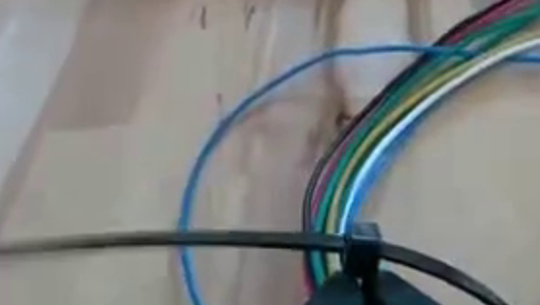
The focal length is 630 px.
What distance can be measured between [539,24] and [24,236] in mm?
206

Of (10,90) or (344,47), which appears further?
(10,90)

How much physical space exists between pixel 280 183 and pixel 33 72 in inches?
5.83

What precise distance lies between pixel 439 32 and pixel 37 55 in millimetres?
188

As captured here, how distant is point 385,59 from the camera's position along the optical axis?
0.243 m

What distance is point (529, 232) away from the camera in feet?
0.588

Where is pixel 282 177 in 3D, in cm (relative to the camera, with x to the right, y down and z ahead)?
(0.5, 0.9, 21.9)

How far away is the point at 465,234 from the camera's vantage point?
185 mm

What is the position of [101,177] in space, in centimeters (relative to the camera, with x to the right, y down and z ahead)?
(-6.4, 1.0, 24.3)

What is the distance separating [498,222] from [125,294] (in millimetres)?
120

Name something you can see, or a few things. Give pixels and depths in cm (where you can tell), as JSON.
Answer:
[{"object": "cables", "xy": [486, 8]}, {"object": "zip tie", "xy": [354, 251]}, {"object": "worktop", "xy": [61, 136], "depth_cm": 26.5}]

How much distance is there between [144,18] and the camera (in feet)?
1.000

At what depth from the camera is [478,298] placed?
0.168 meters

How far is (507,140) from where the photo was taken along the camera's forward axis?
0.665 feet

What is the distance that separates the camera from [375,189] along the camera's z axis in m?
0.204

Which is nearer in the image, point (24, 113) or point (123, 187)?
point (123, 187)

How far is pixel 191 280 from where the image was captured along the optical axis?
0.657ft

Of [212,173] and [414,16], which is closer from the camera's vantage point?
[212,173]
